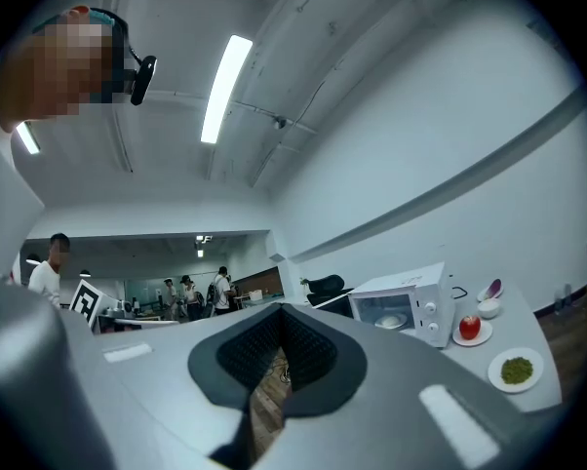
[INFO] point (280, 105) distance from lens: 1617 mm
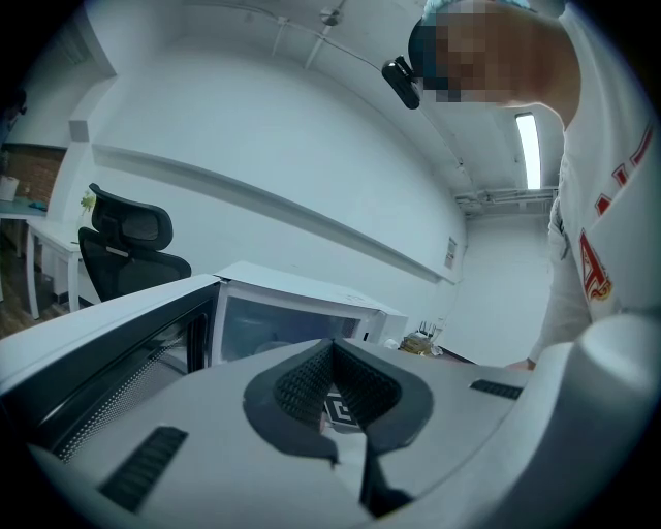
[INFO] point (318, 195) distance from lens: 1285 mm
